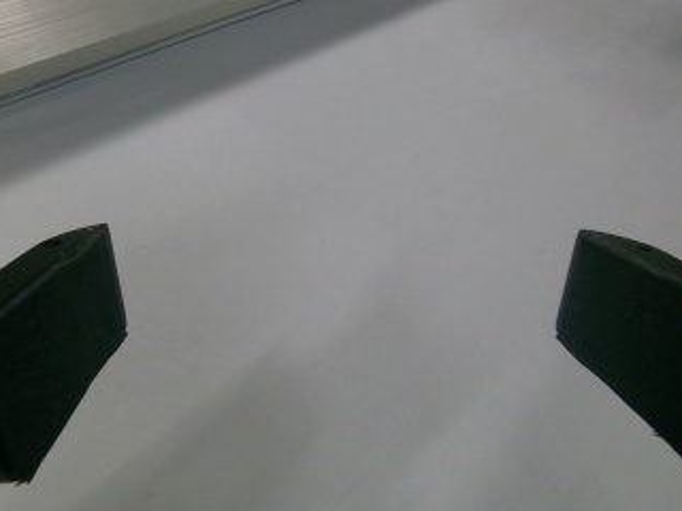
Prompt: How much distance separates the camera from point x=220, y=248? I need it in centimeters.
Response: 17 cm from the camera.

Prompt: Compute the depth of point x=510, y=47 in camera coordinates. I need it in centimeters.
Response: I'd say 28 cm.

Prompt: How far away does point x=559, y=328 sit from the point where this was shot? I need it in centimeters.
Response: The depth is 10 cm.

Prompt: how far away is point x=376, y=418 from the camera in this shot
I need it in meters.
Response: Maybe 0.14 m.

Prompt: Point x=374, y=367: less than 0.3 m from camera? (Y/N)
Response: Y

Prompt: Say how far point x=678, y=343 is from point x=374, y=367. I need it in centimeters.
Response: That's roughly 9 cm.

